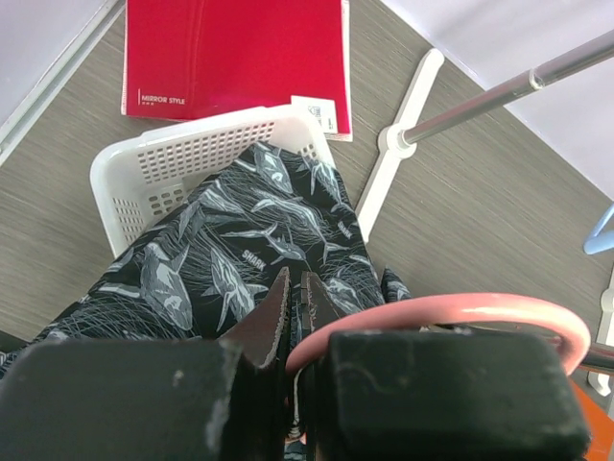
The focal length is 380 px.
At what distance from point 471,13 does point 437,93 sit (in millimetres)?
128

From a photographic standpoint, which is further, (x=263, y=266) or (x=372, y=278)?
(x=372, y=278)

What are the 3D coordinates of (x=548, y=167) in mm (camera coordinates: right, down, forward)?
(485, -131, 752)

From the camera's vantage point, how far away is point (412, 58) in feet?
2.15

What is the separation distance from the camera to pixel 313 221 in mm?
421

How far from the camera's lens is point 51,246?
1.471ft

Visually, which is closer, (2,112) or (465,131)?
(2,112)

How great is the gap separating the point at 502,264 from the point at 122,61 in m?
0.69

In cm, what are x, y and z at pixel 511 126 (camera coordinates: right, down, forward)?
(39.7, -20.6, 72.6)

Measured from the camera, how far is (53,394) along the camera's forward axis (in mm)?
30

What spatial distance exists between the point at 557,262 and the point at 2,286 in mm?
904

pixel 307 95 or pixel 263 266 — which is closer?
pixel 263 266

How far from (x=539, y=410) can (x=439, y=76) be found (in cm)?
74.0

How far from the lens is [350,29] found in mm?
616

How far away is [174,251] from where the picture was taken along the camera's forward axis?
334 mm

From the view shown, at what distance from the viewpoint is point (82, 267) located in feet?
1.50

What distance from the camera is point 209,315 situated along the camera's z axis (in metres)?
0.33
